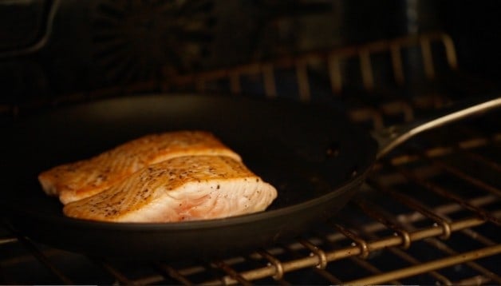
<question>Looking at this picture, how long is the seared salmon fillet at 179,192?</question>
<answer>about 0.135 meters</answer>
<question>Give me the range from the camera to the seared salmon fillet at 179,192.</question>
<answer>about 0.705 meters</answer>
